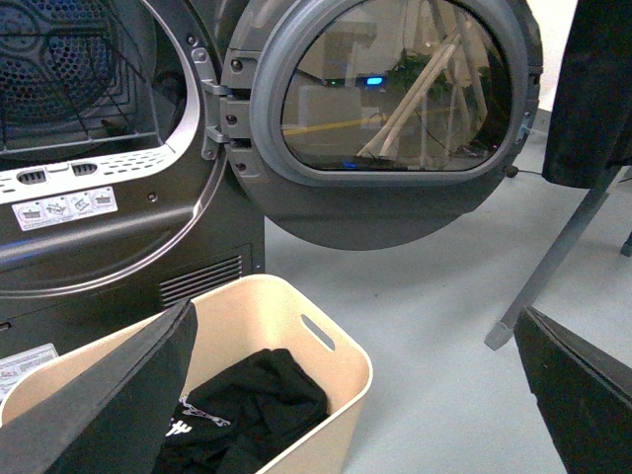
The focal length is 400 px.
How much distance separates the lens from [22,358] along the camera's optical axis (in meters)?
0.556

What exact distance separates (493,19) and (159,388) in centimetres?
59.9

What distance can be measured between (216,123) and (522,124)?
483 mm

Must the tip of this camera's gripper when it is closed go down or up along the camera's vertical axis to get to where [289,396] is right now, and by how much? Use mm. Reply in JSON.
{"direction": "down", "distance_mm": 197}

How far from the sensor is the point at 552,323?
9.1 cm

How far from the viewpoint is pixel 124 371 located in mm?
72

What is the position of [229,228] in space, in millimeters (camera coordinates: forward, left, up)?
(648, 141, 23)

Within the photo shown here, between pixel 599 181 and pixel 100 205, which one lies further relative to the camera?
pixel 599 181

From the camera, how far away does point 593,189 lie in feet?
2.522

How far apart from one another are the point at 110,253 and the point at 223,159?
0.700 ft

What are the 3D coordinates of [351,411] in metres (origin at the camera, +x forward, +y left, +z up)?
(0.412, -0.037, -0.177)

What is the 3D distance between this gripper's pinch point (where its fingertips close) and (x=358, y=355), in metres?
0.405

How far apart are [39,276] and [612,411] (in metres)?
0.619

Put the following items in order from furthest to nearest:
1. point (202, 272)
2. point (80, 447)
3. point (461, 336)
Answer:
point (461, 336)
point (202, 272)
point (80, 447)

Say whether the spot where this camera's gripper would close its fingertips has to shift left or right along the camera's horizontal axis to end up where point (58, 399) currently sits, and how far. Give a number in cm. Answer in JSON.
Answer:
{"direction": "left", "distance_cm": 5.1}

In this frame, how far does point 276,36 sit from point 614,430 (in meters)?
0.478

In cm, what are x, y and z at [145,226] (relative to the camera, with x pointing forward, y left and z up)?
(57.7, 24.9, 2.3)

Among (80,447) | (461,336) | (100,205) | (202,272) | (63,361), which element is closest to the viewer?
(80,447)

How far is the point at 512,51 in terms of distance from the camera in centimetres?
54.6

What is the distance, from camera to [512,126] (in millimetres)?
628

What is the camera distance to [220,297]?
0.560 m

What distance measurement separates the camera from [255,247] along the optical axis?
0.690 m

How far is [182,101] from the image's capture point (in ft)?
1.954

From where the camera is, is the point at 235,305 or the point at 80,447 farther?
the point at 235,305

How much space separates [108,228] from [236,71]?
280 millimetres

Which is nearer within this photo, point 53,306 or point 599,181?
point 53,306

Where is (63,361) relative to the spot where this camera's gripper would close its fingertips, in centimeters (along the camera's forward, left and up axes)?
(34.6, 29.7, -11.5)
